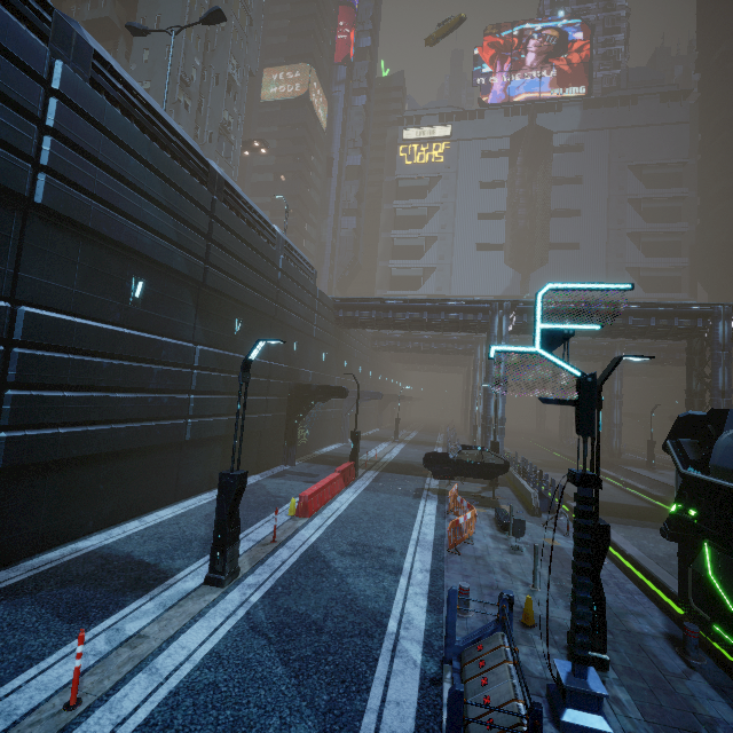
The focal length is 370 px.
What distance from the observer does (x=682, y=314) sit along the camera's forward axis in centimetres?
2423

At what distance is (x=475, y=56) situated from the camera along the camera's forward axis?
233 feet

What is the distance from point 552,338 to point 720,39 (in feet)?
318

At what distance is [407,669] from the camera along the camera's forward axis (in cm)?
615

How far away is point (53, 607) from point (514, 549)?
11736 millimetres

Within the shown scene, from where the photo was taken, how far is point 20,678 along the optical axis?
538 centimetres

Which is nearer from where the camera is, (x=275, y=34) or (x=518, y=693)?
(x=518, y=693)

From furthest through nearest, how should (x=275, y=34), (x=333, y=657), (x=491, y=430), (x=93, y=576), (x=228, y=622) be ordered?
(x=275, y=34) → (x=491, y=430) → (x=93, y=576) → (x=228, y=622) → (x=333, y=657)

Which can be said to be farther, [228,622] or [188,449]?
[188,449]

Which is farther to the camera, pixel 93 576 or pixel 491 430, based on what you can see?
pixel 491 430

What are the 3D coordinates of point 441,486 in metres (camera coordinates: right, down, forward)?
(3.99, 6.37, 19.50)

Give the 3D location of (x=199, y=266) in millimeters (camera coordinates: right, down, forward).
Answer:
(-6302, -3790, 13859)

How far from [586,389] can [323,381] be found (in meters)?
23.6

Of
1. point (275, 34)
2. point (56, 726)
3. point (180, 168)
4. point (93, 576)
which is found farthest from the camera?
point (275, 34)

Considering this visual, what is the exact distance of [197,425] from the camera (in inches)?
561

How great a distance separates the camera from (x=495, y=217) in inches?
2662

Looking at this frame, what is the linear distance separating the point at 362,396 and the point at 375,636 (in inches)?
1051

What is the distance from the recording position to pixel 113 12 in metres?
32.8

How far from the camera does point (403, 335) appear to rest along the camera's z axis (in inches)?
1700

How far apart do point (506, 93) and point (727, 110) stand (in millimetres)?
35647

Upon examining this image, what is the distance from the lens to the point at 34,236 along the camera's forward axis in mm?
8570

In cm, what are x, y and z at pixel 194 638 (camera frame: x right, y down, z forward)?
(-306, 483, 650)

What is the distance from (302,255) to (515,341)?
26453 mm
